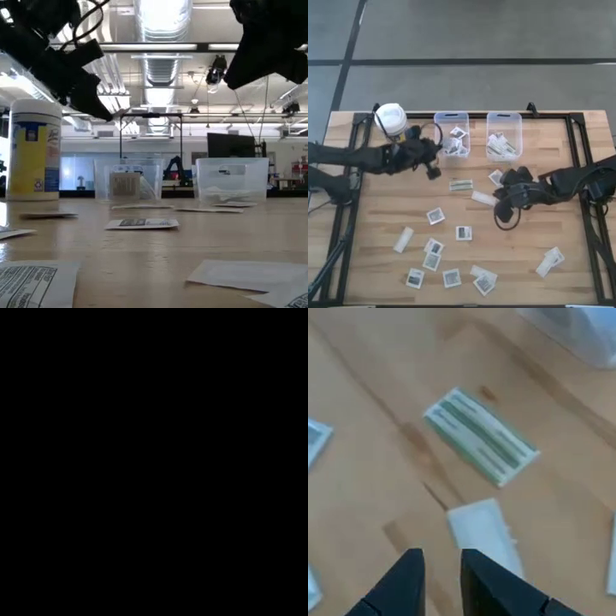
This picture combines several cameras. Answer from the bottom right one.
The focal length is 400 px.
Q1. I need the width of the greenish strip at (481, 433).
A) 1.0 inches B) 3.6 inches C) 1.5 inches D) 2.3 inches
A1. C

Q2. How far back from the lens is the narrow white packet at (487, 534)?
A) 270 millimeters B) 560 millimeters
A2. A

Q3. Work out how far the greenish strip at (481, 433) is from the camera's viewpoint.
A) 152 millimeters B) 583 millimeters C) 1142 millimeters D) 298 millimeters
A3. D

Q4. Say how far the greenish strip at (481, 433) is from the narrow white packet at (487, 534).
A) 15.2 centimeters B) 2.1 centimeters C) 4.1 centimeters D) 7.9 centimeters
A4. D

